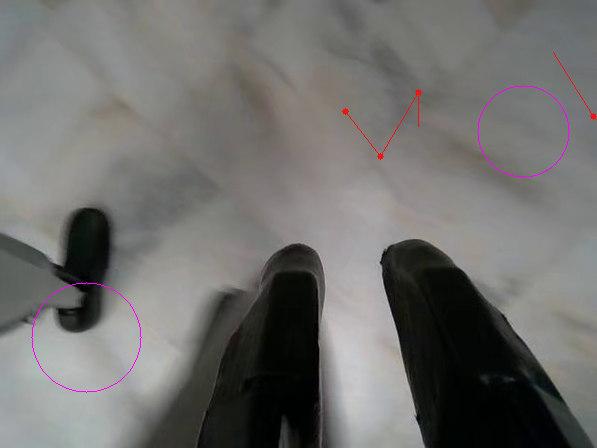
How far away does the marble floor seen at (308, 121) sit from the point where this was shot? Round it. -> 25 in
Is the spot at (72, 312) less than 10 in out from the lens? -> nope
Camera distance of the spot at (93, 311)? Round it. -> 24 in
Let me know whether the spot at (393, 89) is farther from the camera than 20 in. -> yep
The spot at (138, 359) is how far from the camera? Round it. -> 25 in
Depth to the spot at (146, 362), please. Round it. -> 25 in
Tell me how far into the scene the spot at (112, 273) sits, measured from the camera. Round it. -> 25 in
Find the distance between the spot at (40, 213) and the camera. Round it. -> 25 in
